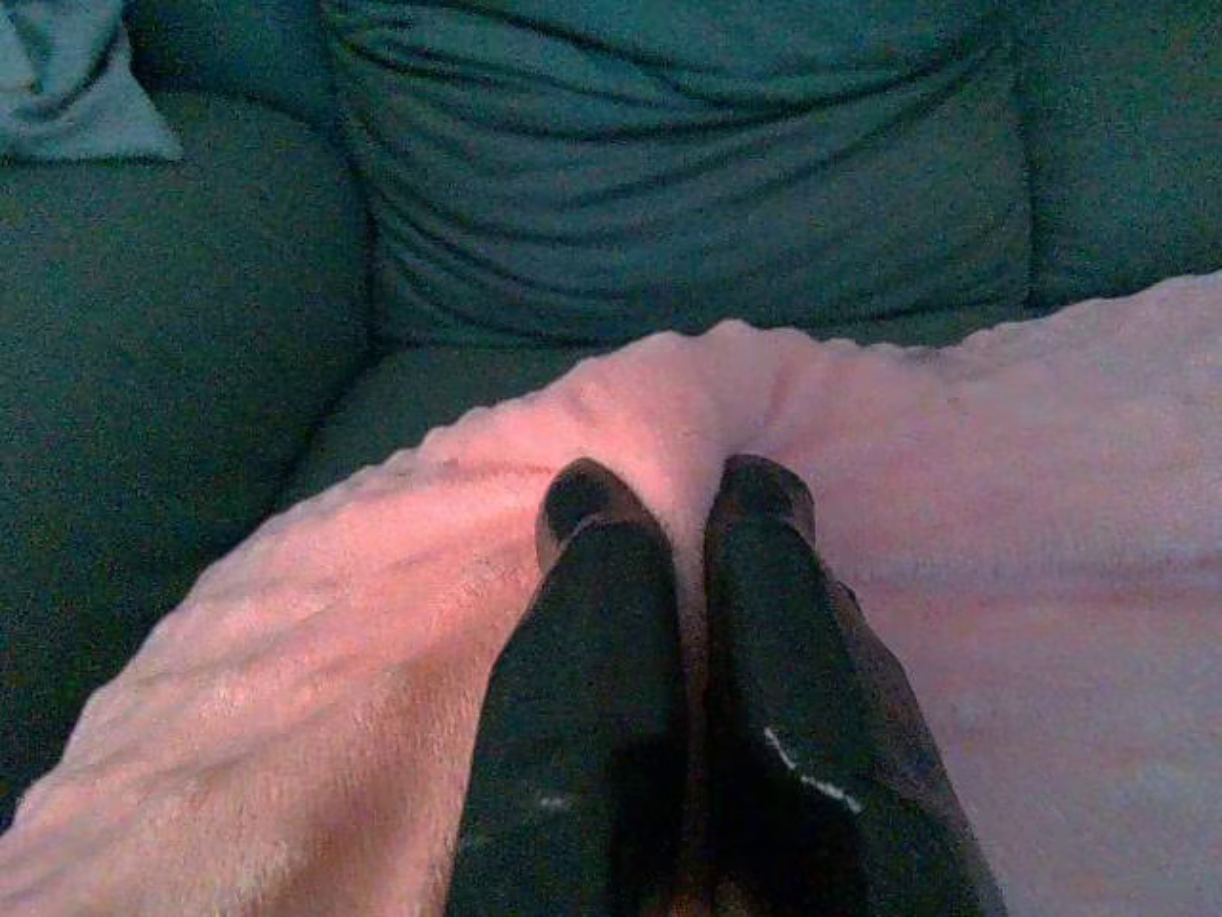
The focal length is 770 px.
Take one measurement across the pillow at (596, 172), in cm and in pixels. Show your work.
Real size ≈ 46.1 cm
Endpoints: (363, 172), (1022, 172)
Apparent size = 1022 − 363 = 659 px
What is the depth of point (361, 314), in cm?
50.1
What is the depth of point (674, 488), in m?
0.09
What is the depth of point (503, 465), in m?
0.12
